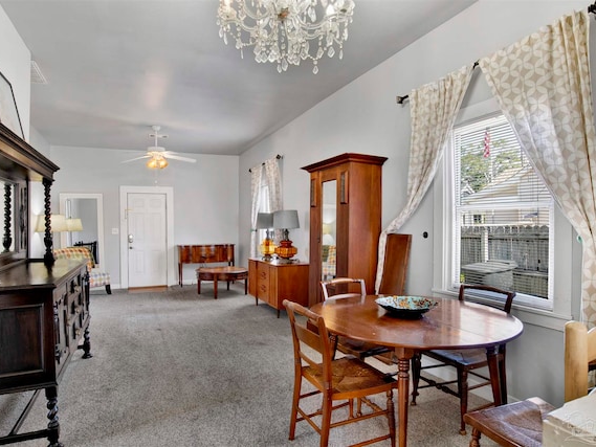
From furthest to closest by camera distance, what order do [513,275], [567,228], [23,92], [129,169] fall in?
1. [129,169]
2. [23,92]
3. [513,275]
4. [567,228]

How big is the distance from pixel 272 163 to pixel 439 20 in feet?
11.9

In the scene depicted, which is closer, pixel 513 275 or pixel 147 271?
pixel 513 275

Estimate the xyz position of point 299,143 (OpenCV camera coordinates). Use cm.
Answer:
(1, -119, 552)

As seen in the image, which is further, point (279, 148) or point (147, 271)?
point (147, 271)

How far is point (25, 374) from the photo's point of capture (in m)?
1.90

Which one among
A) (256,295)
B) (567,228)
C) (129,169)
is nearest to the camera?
(567,228)

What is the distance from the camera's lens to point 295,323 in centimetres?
199

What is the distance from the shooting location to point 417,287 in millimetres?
3312

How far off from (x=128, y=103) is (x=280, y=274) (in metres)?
2.99

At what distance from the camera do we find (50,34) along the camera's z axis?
3.02 m

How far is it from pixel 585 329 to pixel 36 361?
2478 mm

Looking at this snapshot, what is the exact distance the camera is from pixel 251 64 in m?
3.69

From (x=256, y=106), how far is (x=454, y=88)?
2805 millimetres

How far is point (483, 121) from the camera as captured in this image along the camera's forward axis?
2784 mm

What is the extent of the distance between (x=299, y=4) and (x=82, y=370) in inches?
132

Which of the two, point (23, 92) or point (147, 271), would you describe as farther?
point (147, 271)

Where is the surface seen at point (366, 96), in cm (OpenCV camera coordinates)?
(72, -135, 397)

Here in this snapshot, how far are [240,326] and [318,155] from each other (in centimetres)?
244

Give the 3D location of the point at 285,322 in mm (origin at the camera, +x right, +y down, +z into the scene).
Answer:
(-167, 1288, 4786)

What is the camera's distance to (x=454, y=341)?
1.72 metres

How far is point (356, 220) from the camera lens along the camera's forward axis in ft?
11.7

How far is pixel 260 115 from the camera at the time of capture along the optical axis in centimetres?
540
